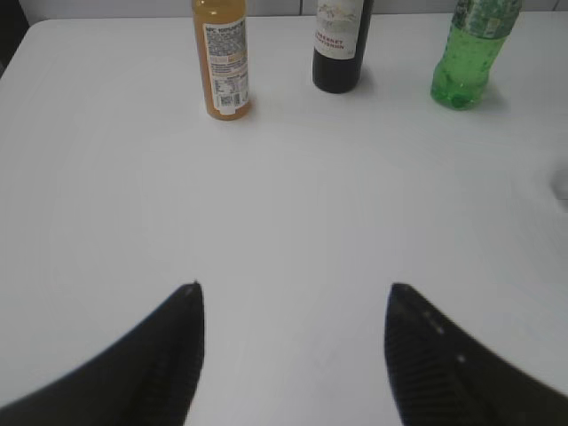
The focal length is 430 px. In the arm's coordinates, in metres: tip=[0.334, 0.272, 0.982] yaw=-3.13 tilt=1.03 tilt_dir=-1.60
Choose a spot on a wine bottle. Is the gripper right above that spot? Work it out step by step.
Wine bottle: at (343, 19)
Spot straight below the gripper: below the picture
Error right in the picture ≈ 0.064 m
Error up in the picture ≈ 0.387 m
Picture right, in the arm's axes = (cos(yaw), sin(yaw)) = (cos(-3.13), sin(-3.13)) = (-1.000, -0.012)
Picture up, in the arm's axes = (-sin(yaw), cos(yaw)) = (0.012, -1.000)
Move = error right · picture right + error up · picture up = 0.064 · (-1.000, -0.012) + 0.387 · (0.012, -1.000) = (-0.059, -0.388) m
New position = tip + move = (0.334, 0.272) + (-0.059, -0.388) = (0.275, -0.116) m
Length of the move = √((-0.059)² + (-0.388)²) = 0.392 m
Lined up (within 0.02 m)? 0.392 ≥ 0.02, so no
